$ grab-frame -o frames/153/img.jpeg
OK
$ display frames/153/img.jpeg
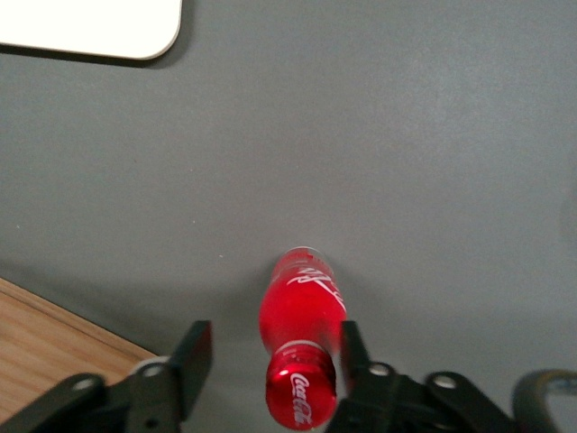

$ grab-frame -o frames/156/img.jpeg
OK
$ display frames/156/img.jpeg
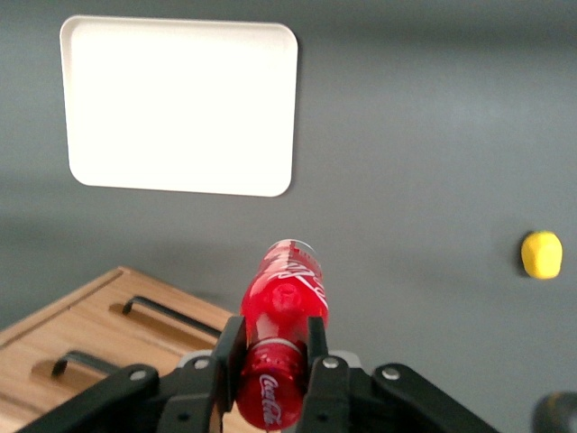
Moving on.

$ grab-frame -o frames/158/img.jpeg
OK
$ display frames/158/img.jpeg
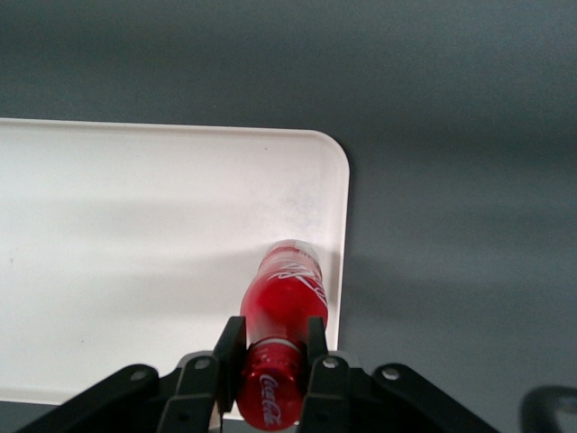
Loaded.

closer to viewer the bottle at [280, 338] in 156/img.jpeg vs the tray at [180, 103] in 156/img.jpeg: bottle
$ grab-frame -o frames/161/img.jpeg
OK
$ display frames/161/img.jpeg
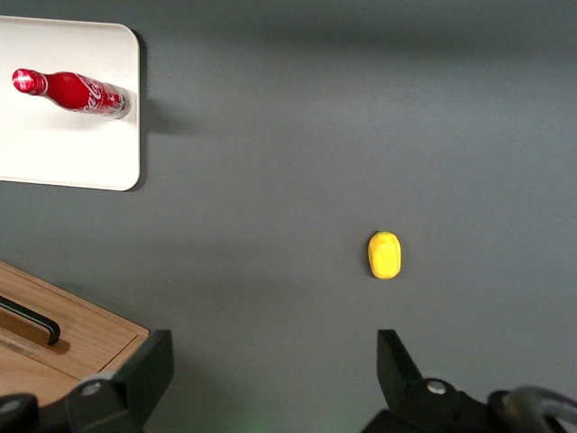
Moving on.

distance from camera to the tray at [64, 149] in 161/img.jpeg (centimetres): 59.6
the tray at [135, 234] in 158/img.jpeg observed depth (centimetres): 31.2
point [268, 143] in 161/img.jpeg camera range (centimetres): 57.5
